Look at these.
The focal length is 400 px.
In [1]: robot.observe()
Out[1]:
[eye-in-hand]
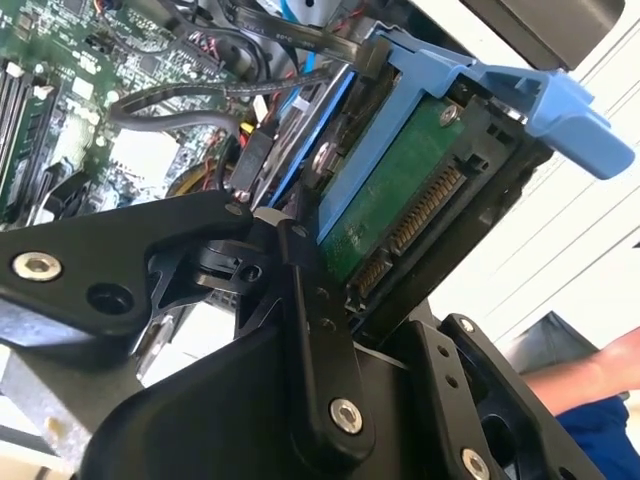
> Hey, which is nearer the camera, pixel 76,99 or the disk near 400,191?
disk near 400,191
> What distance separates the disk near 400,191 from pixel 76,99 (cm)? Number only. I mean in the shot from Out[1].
30.7
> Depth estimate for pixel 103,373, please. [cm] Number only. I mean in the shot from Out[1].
6.6
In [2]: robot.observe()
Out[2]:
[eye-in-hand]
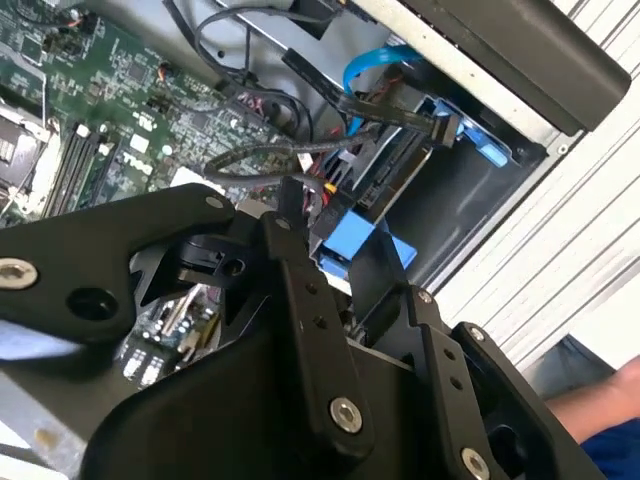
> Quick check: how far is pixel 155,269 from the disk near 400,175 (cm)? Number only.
15.9
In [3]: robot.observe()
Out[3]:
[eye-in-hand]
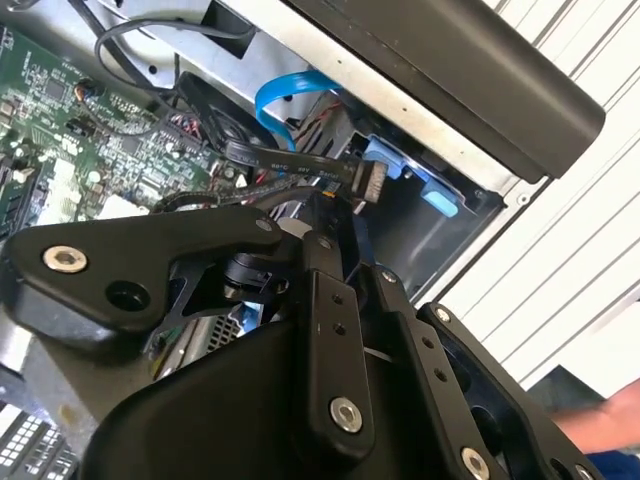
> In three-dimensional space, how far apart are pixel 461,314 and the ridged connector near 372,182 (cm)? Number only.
29.8
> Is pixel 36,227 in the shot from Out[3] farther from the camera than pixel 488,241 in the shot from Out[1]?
no
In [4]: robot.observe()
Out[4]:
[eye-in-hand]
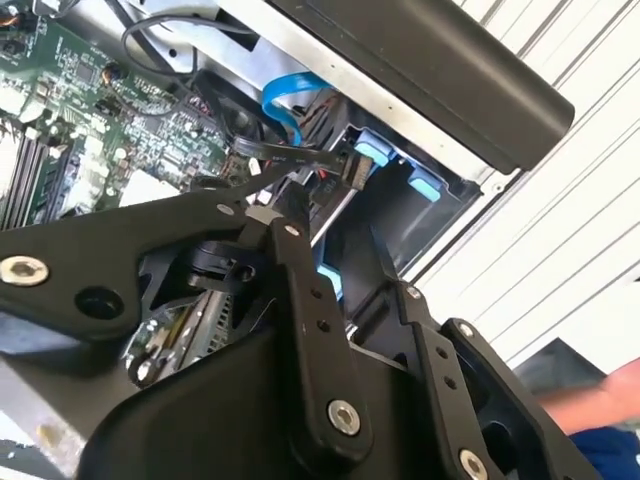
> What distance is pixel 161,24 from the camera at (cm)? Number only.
21.0
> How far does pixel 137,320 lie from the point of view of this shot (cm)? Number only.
6.7
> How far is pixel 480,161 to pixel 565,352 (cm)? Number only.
65.0
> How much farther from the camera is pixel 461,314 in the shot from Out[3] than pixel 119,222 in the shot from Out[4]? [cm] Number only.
30.4
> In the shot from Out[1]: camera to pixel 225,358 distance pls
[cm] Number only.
7.3
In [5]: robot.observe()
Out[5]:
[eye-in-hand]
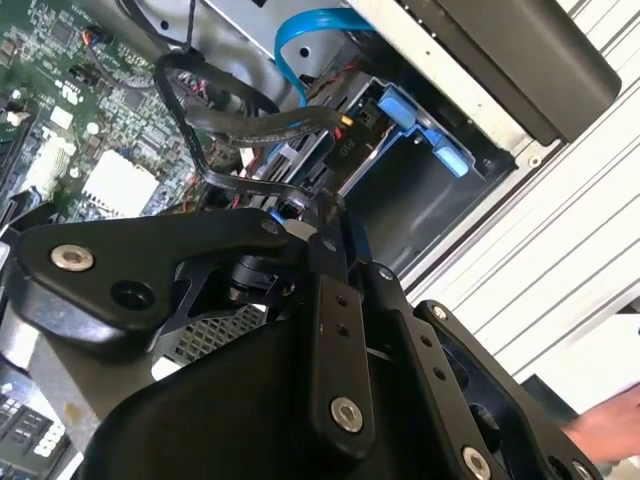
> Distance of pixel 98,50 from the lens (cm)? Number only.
27.2
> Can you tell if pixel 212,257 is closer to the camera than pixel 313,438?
no
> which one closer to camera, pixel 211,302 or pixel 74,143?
pixel 211,302
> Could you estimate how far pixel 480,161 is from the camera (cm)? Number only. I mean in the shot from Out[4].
17.1
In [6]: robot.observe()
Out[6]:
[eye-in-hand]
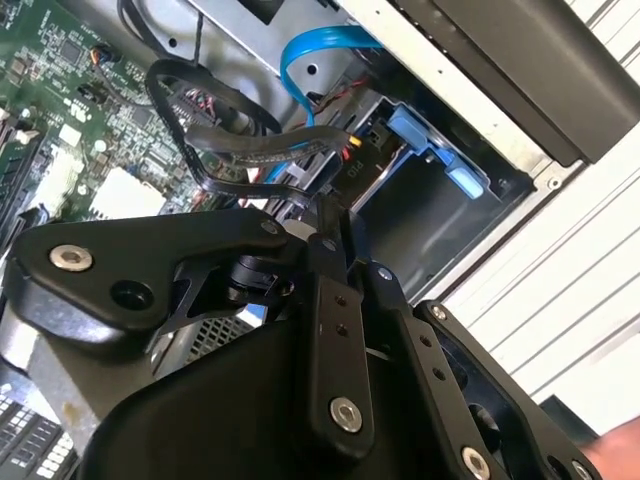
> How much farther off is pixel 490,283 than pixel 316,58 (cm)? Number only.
16.3
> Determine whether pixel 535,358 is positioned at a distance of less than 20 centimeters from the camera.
no
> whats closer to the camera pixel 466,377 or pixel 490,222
pixel 466,377
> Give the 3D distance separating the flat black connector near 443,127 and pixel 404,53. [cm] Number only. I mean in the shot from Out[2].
4.0
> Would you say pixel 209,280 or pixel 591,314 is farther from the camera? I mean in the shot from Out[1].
pixel 591,314
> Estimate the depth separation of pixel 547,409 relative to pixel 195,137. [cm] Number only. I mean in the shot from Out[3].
38.6
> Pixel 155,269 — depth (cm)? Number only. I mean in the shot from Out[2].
9.2
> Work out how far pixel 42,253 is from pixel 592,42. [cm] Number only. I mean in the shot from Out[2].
22.9
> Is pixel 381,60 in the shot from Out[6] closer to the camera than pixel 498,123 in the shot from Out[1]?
no
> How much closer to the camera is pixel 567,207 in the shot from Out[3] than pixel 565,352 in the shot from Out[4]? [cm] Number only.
33.0
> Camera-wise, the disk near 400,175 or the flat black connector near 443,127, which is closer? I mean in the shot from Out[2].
flat black connector
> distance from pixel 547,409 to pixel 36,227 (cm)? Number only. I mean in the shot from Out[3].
80.5
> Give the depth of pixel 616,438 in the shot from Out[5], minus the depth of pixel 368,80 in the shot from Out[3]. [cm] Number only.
44.4
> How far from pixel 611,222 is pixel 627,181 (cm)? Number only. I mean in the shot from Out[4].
4.1
